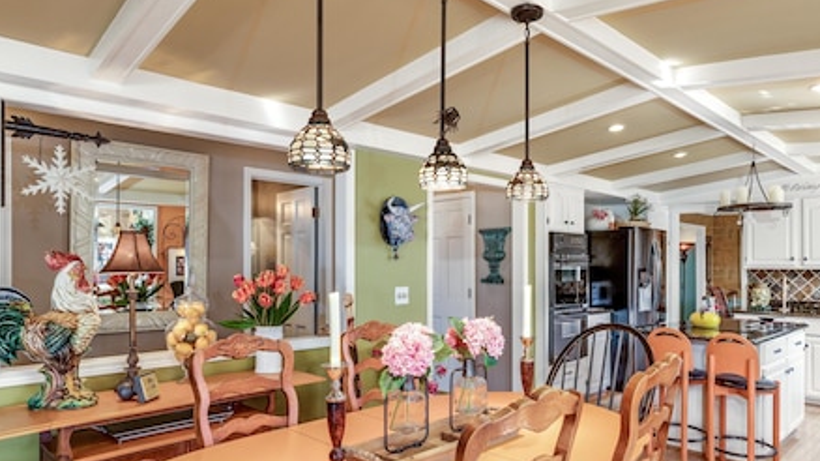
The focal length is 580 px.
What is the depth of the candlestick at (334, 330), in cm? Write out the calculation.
Edges: (334, 291), (334, 368)
Real size ≈ 20.8 cm
Apparent size = 368 − 291 = 77 px
Distance from the camera = focal length × real size ÷ apparent size = 580 × 20.8 ÷ 77 = 156.7 cm
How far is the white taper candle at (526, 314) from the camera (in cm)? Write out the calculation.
Edges: (527, 283), (527, 337)
Real size ≈ 19.7 cm
Apparent size = 337 − 283 = 54 px
Distance from the camera = focal length × real size ÷ apparent size = 580 × 19.7 ÷ 54 = 211.6 cm
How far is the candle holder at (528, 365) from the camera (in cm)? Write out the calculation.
Edges: (527, 336), (527, 395)
Real size ≈ 23.2 cm
Apparent size = 395 − 336 = 59 px
Distance from the camera = focal length × real size ÷ apparent size = 580 × 23.2 ÷ 59 = 228.1 cm
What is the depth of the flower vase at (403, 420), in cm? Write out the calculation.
Edges: (407, 377), (406, 451)
Real size ≈ 25.0 cm
Apparent size = √((407 − 406)² + (451 − 377)²) = 74 px
Distance from the camera = focal length × real size ÷ apparent size = 580 × 25.0 ÷ 74 = 195.9 cm
